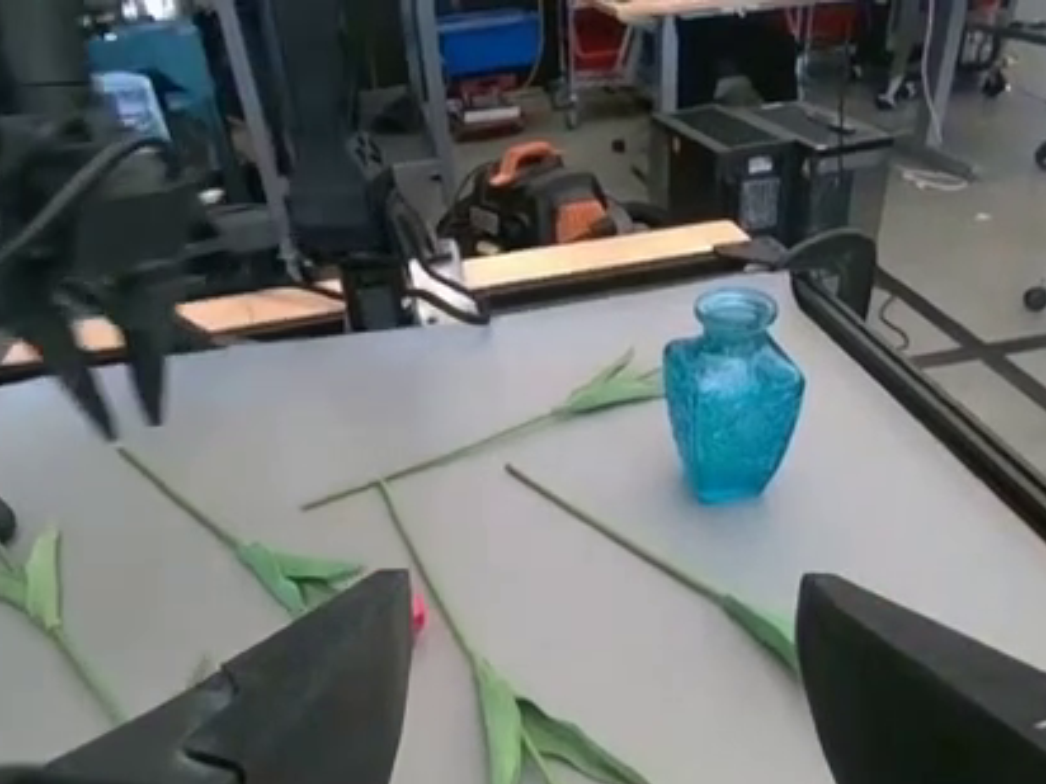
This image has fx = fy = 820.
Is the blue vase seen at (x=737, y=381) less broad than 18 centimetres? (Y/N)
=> Y
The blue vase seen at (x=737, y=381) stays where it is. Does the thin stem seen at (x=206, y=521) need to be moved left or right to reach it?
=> right
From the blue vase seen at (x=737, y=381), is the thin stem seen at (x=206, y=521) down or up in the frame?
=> down
